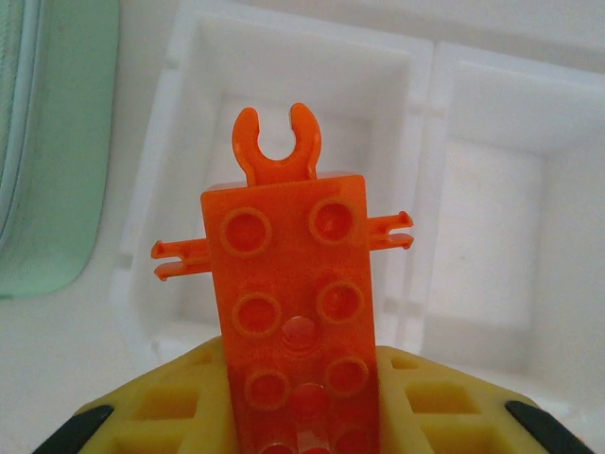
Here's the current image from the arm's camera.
What is the depth value of pixel (29,357)? Use centimetres.
Answer:
Approximately 21.9 cm
At what distance from the camera does pixel (279,114) appear? Use centimetres.
Answer:
Approximately 24.1 cm
How far does the camera sit from pixel (370,99)? Use centimetres.
Answer:
Approximately 21.2 cm
Does pixel (201,172) fall at a range of less than 38 cm from the camera?
Answer:
Yes
Report the depth value at pixel (115,375). Use centimetres.
Answer:
Approximately 22.0 cm
In this picture, how far from the camera is pixel (419,81)? Use centimetres.
Answer:
Approximately 16.9 cm
How far is pixel (268,16) from where the picture was taken? Use centimetres.
Answer:
Approximately 16.9 cm
